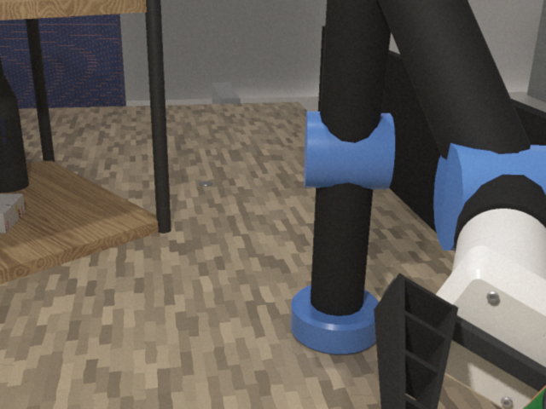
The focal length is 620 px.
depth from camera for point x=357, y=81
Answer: 0.515 metres
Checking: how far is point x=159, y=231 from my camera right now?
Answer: 0.873 metres
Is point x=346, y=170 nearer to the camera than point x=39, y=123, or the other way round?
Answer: Point x=346, y=170
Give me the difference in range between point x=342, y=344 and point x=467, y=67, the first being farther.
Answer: 0.209 metres
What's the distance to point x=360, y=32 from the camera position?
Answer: 0.492 metres
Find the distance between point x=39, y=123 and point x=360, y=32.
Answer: 0.755 metres
